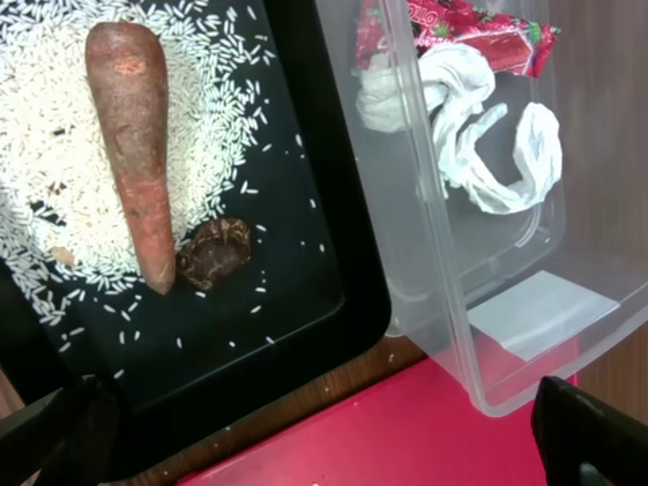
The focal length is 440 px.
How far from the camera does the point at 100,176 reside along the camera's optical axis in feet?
0.70

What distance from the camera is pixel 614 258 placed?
30.4cm

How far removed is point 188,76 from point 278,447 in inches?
9.43

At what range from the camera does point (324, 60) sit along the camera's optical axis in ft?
0.70

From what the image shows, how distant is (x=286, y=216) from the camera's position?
26.2 cm

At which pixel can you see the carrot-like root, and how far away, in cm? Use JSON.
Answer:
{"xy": [135, 150], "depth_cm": 19.3}

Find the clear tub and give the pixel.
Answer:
(647,203)

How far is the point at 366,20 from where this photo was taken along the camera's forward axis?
0.799ft

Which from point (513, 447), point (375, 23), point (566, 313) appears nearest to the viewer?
point (375, 23)

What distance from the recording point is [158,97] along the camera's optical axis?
19.1cm

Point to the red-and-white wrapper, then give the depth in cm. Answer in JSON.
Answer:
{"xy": [458, 29], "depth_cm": 25.4}

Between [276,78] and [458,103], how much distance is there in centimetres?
10.9

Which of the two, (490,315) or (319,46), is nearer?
(319,46)

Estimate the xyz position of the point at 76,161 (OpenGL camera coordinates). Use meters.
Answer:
(-0.119, 0.039, -0.209)

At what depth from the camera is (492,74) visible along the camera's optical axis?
0.26 metres

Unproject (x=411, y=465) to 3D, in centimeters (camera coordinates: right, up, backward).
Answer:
(7.1, -18.1, -35.4)

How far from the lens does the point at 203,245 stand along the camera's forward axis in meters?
0.23

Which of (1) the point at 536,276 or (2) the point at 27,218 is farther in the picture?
(1) the point at 536,276

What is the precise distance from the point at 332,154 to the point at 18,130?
15.0 cm

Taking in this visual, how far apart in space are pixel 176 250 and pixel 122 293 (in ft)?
0.12
